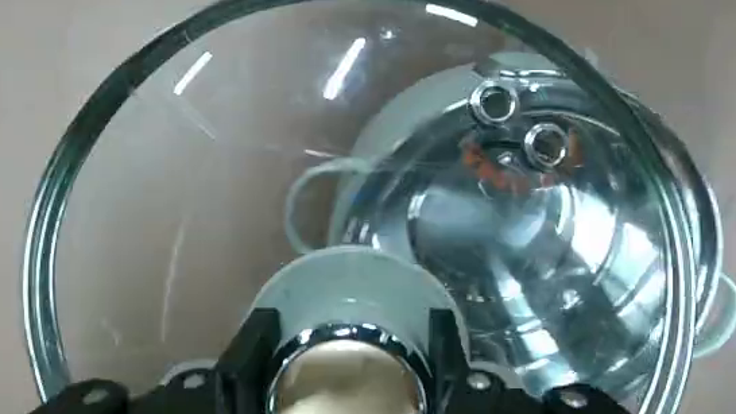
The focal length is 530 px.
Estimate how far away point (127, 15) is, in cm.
39.9
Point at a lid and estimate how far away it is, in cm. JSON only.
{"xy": [157, 238], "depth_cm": 37.4}
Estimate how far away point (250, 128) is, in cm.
36.2
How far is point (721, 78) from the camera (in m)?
0.432
